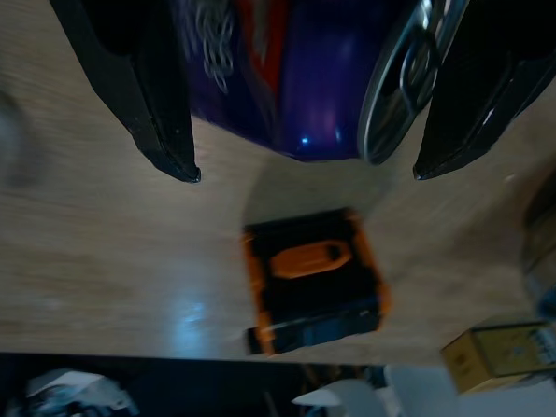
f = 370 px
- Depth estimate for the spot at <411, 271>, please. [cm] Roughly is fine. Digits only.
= 36
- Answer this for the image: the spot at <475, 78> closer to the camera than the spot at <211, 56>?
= yes
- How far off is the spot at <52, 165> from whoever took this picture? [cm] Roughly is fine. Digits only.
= 20
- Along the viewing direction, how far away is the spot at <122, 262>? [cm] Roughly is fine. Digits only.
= 28
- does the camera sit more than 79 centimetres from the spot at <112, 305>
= no
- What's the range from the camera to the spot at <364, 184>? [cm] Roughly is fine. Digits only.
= 25
